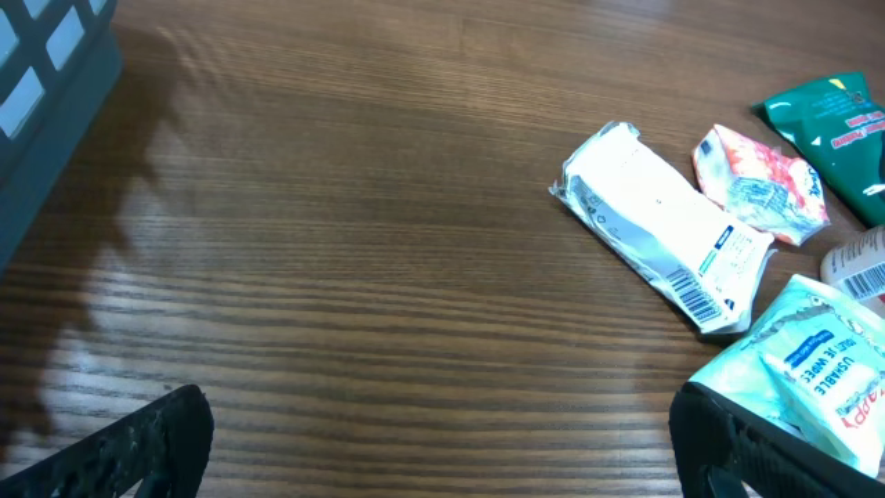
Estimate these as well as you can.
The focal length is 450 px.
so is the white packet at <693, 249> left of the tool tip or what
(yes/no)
No
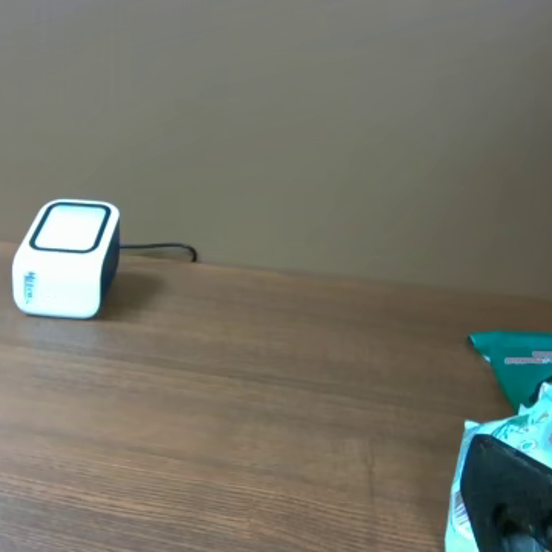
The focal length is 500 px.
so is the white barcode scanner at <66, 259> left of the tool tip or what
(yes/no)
Yes
